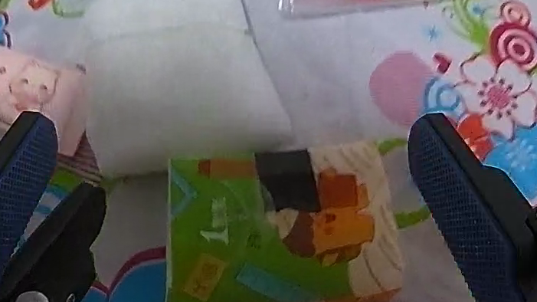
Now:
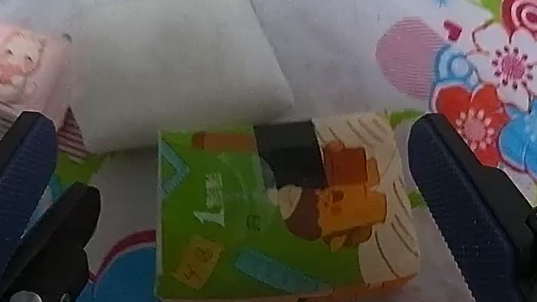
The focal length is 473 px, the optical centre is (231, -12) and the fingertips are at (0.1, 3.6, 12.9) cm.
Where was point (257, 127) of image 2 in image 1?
[258, 155]
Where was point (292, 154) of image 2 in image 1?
[289, 180]
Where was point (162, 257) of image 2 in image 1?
[171, 272]
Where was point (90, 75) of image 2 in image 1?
[103, 105]
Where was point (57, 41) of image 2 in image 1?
[71, 71]
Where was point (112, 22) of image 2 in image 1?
[123, 56]
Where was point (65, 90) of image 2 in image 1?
[80, 118]
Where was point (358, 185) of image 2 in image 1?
[349, 208]
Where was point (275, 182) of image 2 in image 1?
[274, 205]
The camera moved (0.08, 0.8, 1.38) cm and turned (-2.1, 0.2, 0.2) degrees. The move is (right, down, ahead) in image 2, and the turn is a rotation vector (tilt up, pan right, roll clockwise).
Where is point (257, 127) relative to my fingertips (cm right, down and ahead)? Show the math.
In image 1: (258, 155)
Lens distortion: small
With the camera's turn undone = (258, 155) rotated by (2.1, -0.2, -0.2) degrees = (257, 136)
Shift in y = 136 - 127 = 9 px, too small to triangulate
Depth by eye ≈ 13.7 cm
Right of the camera ≈ 0.8 cm
Down from the camera ≈ 4.2 cm
From the fingertips = (right, down, depth) - fingertips = (0.8, 4.2, 13.7) - (0.1, 3.6, 12.9) = (0.7, 0.6, 0.8) cm
Would the fingertips close on that exact spot? maybe
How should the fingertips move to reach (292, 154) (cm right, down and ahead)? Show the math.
In image 1: (289, 180)
Lens distortion: too large to triangulate
Depth by eye ≈ 12.9 cm
Right of the camera ≈ 1.8 cm
Down from the camera ≈ 4.8 cm
From the fingertips = (right, down, depth) - fingertips = (1.8, 4.8, 12.9) - (0.1, 3.6, 12.9) = (1.7, 1.2, 0.0) cm
Would the fingertips close on that exact spot? maybe
